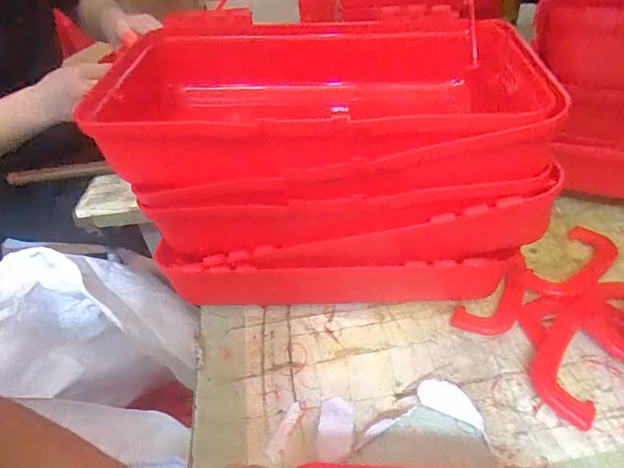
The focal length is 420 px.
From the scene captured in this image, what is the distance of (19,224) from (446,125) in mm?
915

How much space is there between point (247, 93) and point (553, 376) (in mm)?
415

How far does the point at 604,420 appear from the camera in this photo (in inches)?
13.29

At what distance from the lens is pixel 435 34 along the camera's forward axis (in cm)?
46.7

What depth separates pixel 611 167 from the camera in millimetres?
467

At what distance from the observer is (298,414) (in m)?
0.364

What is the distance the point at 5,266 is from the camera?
588mm

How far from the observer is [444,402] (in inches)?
13.90

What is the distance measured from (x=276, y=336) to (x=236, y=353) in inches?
1.67

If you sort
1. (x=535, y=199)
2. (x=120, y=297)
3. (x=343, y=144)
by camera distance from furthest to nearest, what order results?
(x=120, y=297) → (x=535, y=199) → (x=343, y=144)

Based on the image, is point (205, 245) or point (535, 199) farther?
point (205, 245)

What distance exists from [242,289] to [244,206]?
10.8 centimetres

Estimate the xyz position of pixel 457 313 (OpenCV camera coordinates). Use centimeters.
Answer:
(14.6, 8.0, 42.6)

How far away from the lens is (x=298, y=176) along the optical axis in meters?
0.326

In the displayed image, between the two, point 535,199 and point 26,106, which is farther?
point 26,106

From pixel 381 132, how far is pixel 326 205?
7.7 cm

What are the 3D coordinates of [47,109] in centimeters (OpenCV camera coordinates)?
(-43.4, -20.4, 69.6)

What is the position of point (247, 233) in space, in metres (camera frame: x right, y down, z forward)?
(-0.057, -0.001, 0.375)

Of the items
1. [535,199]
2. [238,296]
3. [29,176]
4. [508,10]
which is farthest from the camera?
[508,10]

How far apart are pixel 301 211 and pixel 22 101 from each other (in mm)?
599

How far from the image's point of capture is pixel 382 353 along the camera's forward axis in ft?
1.324

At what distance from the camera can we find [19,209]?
0.846 metres
